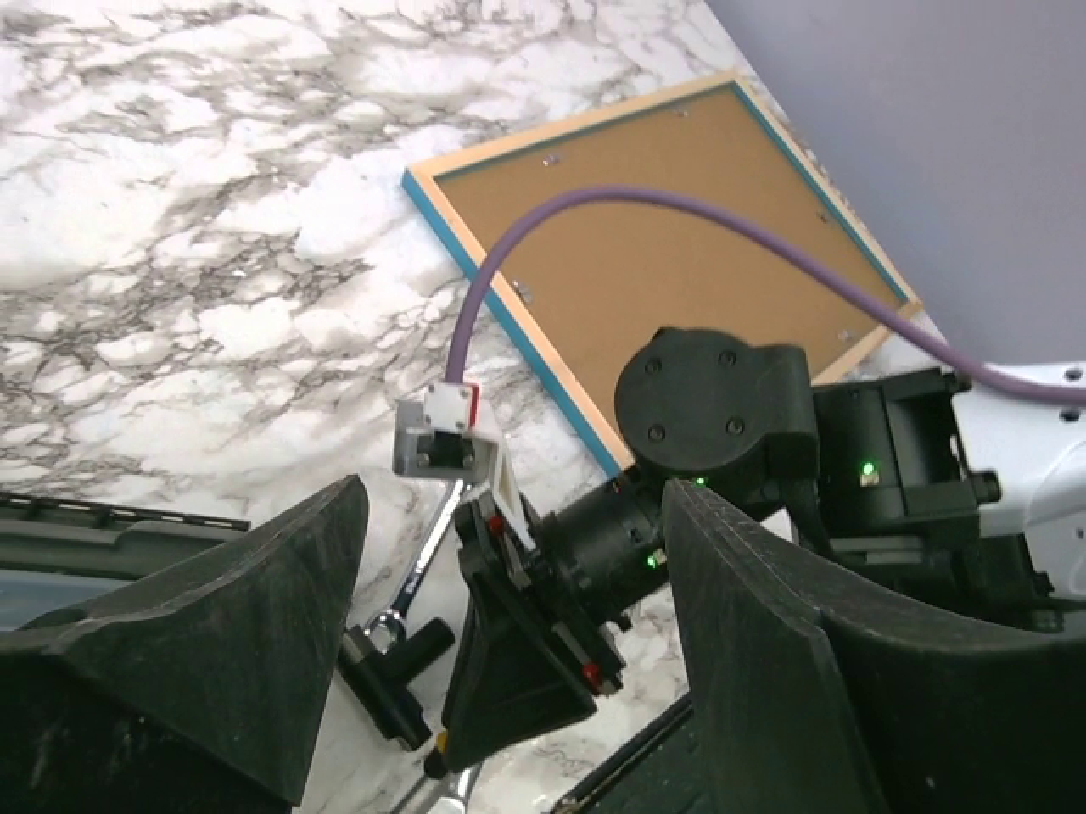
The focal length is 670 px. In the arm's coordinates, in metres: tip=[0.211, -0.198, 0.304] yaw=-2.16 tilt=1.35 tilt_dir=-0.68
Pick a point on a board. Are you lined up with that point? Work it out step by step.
Board: at (608, 272)
Spot straight below the gripper: (361, 642)
Gap right in the image ≈ 0.169 m
Gap up in the image ≈ 0.305 m
Image right, in the arm's axes = (cos(yaw), sin(yaw)) = (cos(-2.16), sin(-2.16)) = (-0.556, -0.831)
Image up, in the arm's axes = (-sin(yaw), cos(yaw)) = (0.831, -0.556)
Move = gap right × image right + gap up × image up = 0.169 × (-0.556, -0.831) + 0.305 × (0.831, -0.556) = (0.159, -0.310) m
Goal = tip + move = (0.211, -0.198) + (0.159, -0.310) = (0.370, -0.508) m
Distance to move = √(0.159² + (-0.310)²) = 0.348 m
Lined up (within 0.02 m)? 0.348 ≥ 0.02, so no
